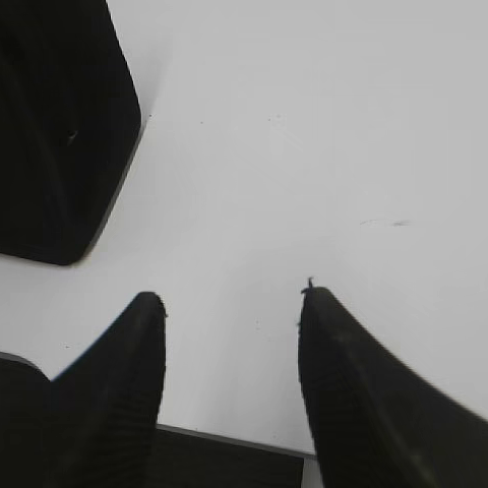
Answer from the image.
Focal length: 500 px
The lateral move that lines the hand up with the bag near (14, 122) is 0.133 m to the left.
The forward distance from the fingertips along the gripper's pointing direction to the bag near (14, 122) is 0.214 m.
